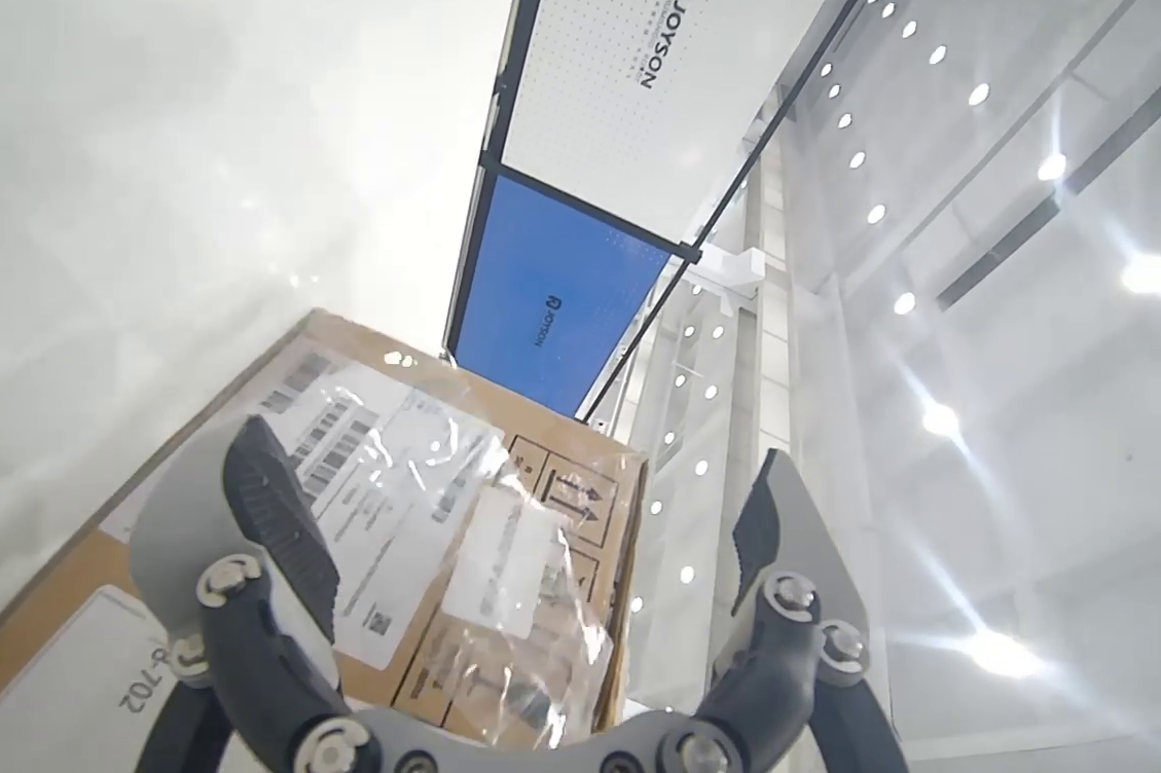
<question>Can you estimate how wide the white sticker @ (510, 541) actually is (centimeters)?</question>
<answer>Approx. 3.0 cm</answer>
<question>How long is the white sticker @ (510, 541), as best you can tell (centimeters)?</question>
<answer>Approx. 4.9 cm</answer>
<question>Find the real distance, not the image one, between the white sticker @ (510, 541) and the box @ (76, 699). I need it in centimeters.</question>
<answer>Approx. 12.7 cm</answer>
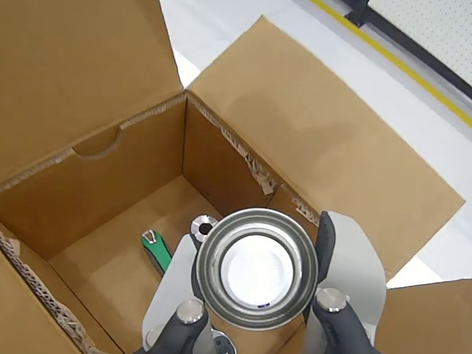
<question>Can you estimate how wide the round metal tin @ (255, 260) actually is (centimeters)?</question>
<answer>Approx. 3.9 cm</answer>
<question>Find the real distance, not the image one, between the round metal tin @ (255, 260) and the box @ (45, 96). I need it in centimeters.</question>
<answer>Approx. 25.9 cm</answer>
